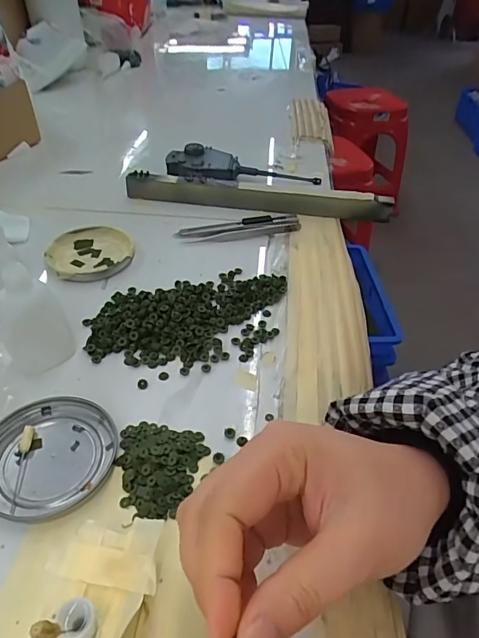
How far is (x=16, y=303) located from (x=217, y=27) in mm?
1478

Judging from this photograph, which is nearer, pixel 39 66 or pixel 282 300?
pixel 282 300

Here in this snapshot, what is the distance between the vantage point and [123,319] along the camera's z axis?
354 mm

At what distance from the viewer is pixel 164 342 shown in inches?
13.38

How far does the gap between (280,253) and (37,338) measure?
0.240 meters

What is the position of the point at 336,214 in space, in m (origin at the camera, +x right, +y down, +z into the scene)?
(0.107, -0.116, 0.495)

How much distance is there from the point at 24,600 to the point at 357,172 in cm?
142.3

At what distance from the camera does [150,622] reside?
0.696 feet

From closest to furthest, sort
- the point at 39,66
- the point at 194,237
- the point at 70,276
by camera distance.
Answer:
the point at 70,276 → the point at 194,237 → the point at 39,66

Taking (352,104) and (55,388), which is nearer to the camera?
(55,388)

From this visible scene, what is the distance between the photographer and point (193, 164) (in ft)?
1.744

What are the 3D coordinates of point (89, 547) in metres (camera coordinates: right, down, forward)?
(-0.069, 0.105, 0.205)

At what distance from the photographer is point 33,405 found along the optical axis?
29.1 centimetres

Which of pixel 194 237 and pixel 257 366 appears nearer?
pixel 257 366

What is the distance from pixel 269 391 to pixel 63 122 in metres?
0.800

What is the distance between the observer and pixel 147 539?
0.680 feet

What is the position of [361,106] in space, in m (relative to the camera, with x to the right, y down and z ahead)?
(0.513, -0.895, 1.881)

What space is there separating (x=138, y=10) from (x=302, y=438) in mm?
1304

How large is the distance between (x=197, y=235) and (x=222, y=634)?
1.219ft

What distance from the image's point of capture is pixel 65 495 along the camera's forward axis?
25.6 centimetres

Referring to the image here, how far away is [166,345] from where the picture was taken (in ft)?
1.112

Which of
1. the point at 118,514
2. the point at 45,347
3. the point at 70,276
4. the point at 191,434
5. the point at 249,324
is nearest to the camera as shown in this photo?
the point at 118,514

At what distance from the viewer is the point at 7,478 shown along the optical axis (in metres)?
0.263
